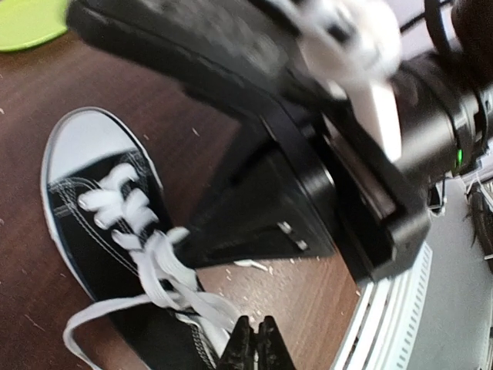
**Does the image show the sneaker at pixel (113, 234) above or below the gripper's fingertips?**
above

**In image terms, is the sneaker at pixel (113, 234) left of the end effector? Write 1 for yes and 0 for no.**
1

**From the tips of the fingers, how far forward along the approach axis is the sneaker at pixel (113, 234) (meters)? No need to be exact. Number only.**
0.06

